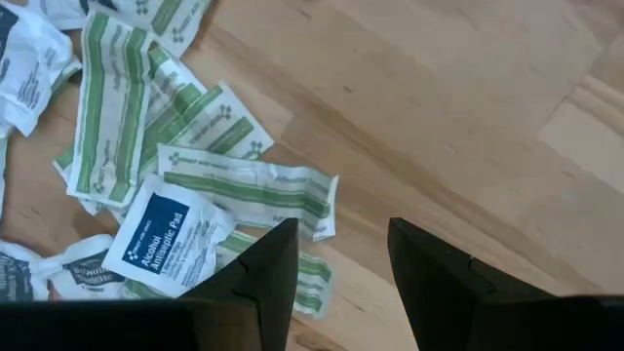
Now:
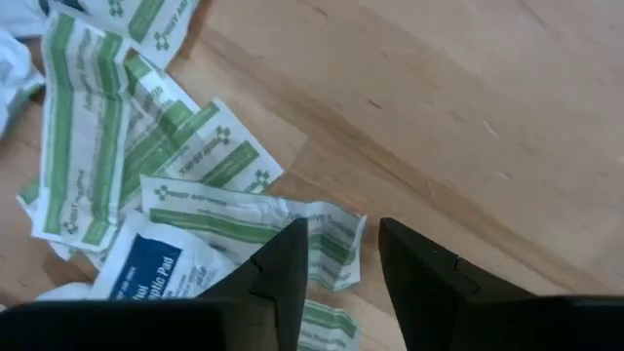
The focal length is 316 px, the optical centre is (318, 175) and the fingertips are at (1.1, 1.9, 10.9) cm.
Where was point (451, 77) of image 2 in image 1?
[410, 70]
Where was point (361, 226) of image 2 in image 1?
[334, 185]
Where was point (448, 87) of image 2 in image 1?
[408, 78]
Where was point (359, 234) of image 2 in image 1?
[332, 191]
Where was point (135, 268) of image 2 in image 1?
[150, 221]
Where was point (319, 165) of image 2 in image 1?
[302, 137]
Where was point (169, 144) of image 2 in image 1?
[181, 119]
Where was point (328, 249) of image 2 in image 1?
[307, 205]
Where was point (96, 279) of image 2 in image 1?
[117, 232]
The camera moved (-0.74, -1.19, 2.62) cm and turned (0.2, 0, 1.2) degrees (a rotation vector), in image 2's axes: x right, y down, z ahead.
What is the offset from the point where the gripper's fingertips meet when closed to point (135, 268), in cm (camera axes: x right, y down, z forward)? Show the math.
Same point in image 1: (150, 221)
Lens distortion: small
Without the rotation = (150, 221) rotated by (-0.2, 0, -1.2) degrees = (151, 226)
Shift in y = 226 − 268 = -42 px
Pixels from centre = 226 − 175 = 51 px
Depth = (focal length × move down − pixels from centre × move ahead) ÷ shift = (316 × (-1.19) − 51 × 2.62) ÷ (-42) = (-376.04 − 133.62) ÷ (-42) = -509.66 ÷ (-42) = 12.1 cm
Right of the camera = (x − centre x) × depth ÷ focal length = (135 − 318) × 12.1 ÷ 316 = -7.0 cm
Down from the camera = (y − centre y) × depth ÷ focal length = (268 − 175) × 12.1 ÷ 316 = 3.6 cm
Offset = (right, down, depth) − fingertips = (-7.0, 3.6, 12.1) − (1.1, 1.9, 10.9) = (-8.1, 1.7, 1.2) cm
If I closed now, would that point be between the fingertips? no
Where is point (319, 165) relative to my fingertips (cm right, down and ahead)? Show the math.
Same point in image 1: (302, 137)
Lens distortion: small
Without the rotation = (302, 137) rotated by (-0.2, 0, -1.2) degrees = (301, 138)
Shift in y = 138 − 165 = -27 px
Pixels from centre = 138 − 175 = -37 px
Depth = (focal length × move down − pixels from centre × move ahead) ÷ shift = (316 × (-1.19) − (-37) × 2.62) ÷ (-27) = (-376.04 − (-96.94)) ÷ (-27) = -279.1 ÷ (-27) = 10.3 cm
Right of the camera = (x − centre x) × depth ÷ focal length = (319 − 318) × 10.3 ÷ 316 = 0.0 cm
Down from the camera = (y − centre y) × depth ÷ focal length = (165 − 175) × 10.3 ÷ 316 = -0.3 cm
Offset = (right, down, depth) − fingertips = (0.0, -0.3, 10.3) − (1.1, 1.9, 10.9) = (-1.1, -2.2, -0.6) cm
If I closed now, would that point be between the fingertips? no
